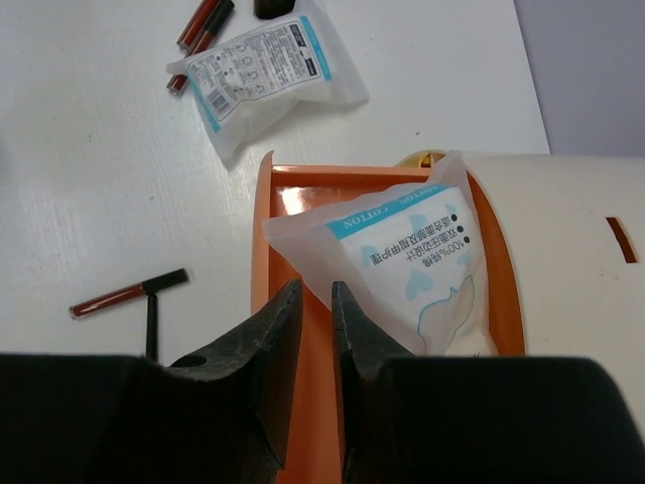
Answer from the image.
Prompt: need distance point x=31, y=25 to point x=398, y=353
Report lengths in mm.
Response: It comes to 452 millimeters.

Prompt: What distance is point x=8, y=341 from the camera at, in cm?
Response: Around 34.7 centimeters.

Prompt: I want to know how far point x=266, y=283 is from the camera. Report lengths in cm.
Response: Around 16.4 centimeters.

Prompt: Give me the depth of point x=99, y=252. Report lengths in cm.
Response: 36.0 centimeters from the camera.

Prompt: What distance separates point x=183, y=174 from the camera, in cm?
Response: Somewhere near 37.3 centimeters.

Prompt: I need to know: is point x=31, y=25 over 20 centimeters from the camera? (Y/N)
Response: Y

